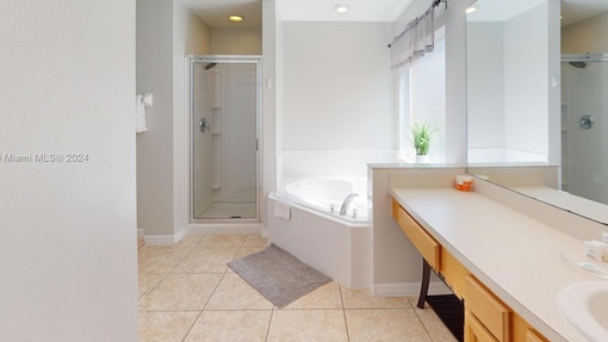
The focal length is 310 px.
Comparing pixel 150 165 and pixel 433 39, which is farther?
pixel 150 165

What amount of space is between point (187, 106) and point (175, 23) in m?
0.83

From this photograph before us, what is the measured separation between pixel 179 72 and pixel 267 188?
150 centimetres

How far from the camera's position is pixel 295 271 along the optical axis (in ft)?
8.34

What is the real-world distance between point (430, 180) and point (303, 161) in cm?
193

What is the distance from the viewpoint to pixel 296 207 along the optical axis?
8.96 feet

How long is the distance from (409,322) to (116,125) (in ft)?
6.17

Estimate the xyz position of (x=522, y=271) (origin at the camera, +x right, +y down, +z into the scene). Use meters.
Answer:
(0.65, 0.30, 0.90)

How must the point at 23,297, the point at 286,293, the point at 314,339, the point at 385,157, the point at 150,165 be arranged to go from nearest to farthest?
the point at 23,297, the point at 314,339, the point at 286,293, the point at 150,165, the point at 385,157

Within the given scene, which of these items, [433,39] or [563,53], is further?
[433,39]

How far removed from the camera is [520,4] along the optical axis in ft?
4.91

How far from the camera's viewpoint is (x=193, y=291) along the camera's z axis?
2306 mm

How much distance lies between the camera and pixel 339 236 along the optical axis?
2333mm

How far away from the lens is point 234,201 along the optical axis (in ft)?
12.1

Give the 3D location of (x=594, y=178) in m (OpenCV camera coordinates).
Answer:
(1.12, 0.03, 1.14)

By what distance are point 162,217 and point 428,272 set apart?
8.28 ft

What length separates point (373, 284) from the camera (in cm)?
219

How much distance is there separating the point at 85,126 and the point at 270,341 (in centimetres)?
153

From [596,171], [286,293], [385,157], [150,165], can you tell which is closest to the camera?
[596,171]

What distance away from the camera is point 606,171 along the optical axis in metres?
1.10

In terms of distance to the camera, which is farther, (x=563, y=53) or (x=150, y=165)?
(x=150, y=165)

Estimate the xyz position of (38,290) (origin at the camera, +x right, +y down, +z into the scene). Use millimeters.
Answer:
(-445, 199, 550)

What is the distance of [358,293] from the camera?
2211 millimetres
